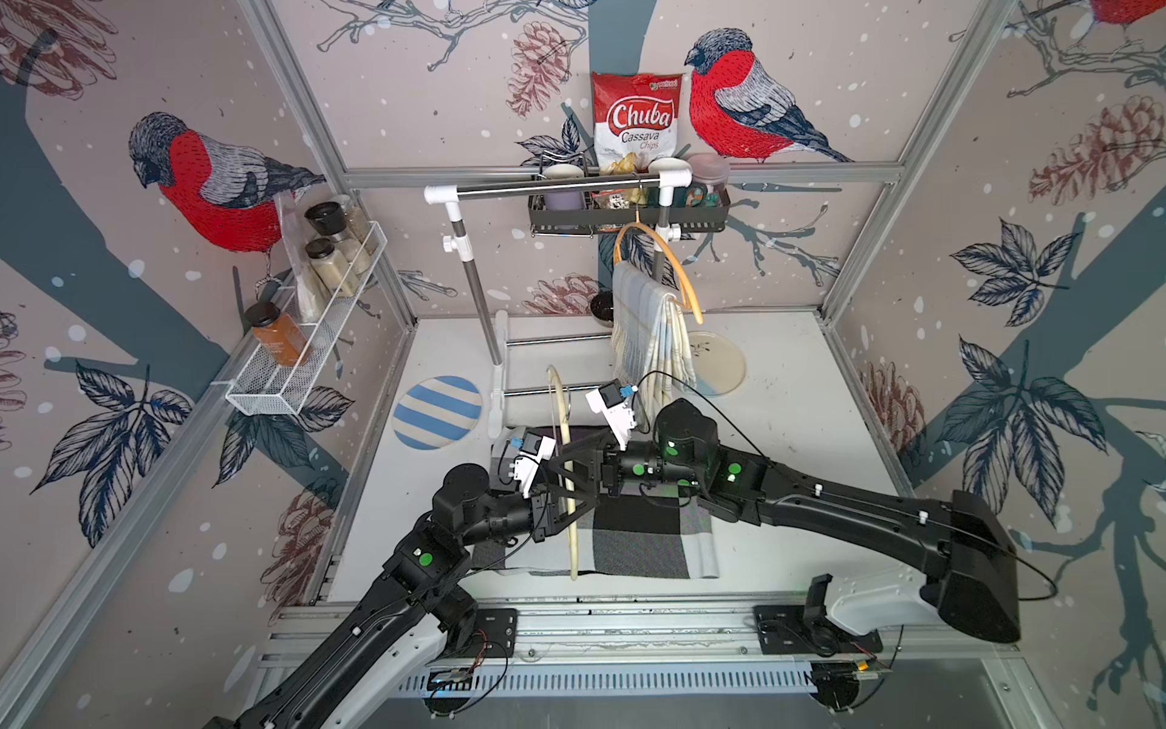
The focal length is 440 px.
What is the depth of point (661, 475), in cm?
58.4
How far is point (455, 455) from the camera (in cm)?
97.3
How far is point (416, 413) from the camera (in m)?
1.03
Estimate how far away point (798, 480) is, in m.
0.51
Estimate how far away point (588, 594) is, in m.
0.80
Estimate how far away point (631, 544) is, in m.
0.84
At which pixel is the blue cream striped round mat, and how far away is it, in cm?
(433, 412), 103.6 cm
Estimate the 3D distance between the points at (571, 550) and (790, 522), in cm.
31.5
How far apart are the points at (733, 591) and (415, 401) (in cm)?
79.2
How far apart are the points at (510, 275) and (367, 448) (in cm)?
55.2
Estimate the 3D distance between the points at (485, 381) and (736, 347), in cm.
65.2
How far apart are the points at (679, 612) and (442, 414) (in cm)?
64.8
